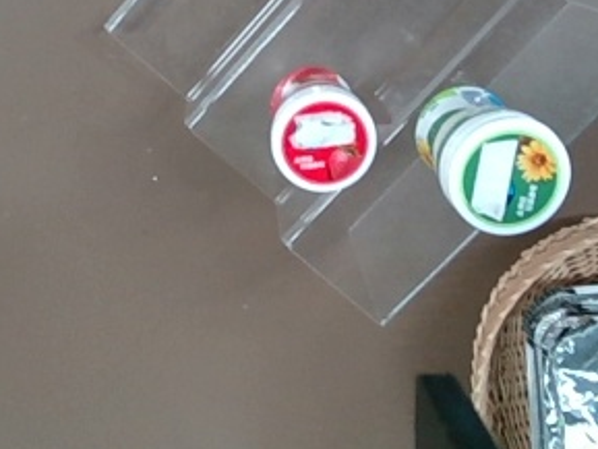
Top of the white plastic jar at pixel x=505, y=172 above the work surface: 24 cm
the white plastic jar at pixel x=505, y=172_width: 5 cm
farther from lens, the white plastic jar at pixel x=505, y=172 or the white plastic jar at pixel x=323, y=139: the white plastic jar at pixel x=323, y=139
